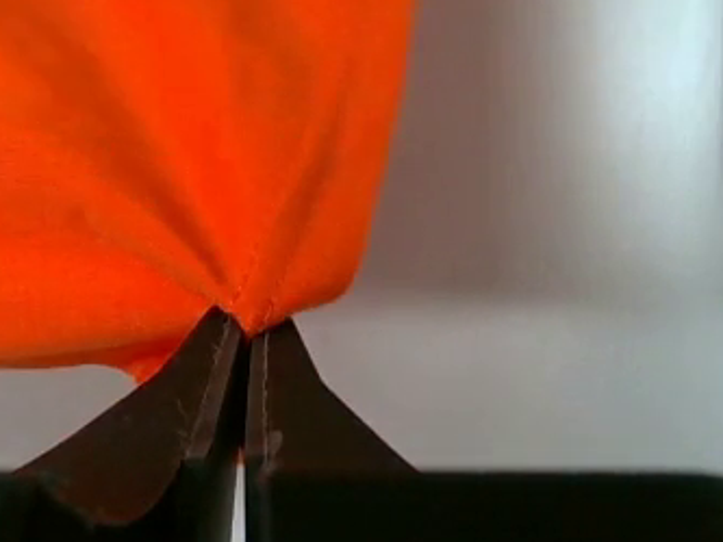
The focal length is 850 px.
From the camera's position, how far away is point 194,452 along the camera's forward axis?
3.42 inches

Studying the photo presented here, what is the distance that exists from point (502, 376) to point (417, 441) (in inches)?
2.03

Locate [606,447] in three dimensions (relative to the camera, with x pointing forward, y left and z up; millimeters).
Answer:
(376, -104, -75)

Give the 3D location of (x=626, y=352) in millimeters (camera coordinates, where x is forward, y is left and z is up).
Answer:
(373, -111, -34)

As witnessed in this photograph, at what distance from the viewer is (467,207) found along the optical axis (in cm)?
39.8

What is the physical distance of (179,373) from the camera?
0.363 feet

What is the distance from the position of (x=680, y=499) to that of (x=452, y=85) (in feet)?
1.24

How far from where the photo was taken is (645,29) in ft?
1.21

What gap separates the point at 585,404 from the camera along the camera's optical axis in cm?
38.0

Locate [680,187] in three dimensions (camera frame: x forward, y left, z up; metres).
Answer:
(0.365, -0.132, 0.035)

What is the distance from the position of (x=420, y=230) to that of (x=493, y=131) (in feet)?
0.19

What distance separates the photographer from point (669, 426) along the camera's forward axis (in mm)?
367

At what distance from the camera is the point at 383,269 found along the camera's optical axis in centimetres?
41.3

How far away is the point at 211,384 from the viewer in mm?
108

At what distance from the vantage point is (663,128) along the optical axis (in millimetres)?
367

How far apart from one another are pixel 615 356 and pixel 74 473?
1.071 feet

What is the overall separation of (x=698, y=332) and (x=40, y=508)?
1.170 ft
